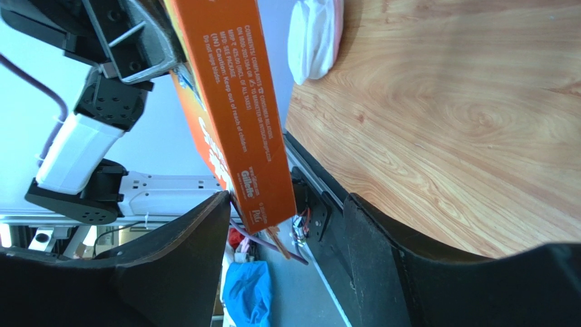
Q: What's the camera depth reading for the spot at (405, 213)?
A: 13.7 in.
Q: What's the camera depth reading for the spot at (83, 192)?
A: 17.1 in.
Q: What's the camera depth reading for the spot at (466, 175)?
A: 10.9 in.
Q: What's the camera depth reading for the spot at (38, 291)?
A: 1.5 in.
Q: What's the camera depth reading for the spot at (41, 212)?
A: 30.0 in.
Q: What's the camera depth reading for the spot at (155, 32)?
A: 5.8 in.
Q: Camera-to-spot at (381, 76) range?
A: 16.3 in.
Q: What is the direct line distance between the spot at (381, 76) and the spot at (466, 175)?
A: 7.7 in.
